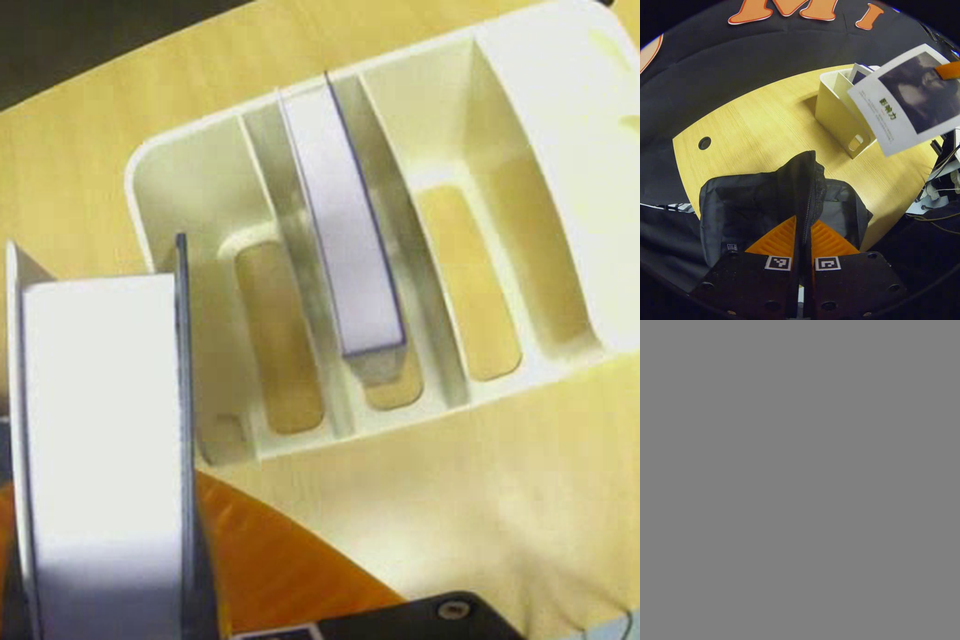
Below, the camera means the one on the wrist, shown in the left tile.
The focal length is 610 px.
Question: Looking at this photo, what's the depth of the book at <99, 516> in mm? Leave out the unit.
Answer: 119

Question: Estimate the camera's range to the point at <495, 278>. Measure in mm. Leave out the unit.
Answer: 512

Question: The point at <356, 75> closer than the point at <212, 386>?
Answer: Yes

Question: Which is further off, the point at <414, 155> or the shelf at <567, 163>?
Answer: point at <414, 155>

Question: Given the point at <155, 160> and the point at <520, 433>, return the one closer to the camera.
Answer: point at <155, 160>

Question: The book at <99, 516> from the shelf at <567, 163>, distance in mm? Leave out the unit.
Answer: 360

